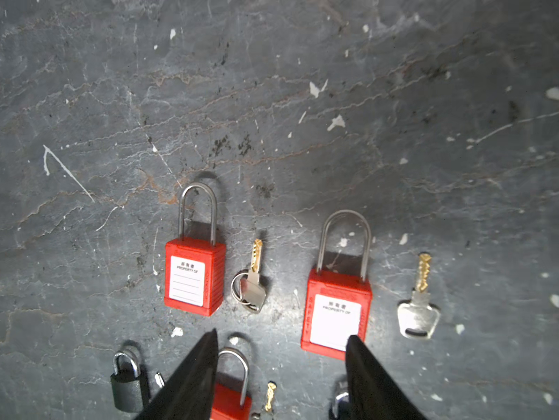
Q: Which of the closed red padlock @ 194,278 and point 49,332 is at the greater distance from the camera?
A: point 49,332
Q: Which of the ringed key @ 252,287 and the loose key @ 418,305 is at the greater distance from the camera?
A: ringed key
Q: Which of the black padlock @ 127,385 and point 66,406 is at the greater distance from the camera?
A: point 66,406
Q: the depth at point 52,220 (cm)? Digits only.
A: 22.1
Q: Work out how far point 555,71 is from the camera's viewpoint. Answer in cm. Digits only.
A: 12.1
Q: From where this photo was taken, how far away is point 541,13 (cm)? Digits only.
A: 12.0
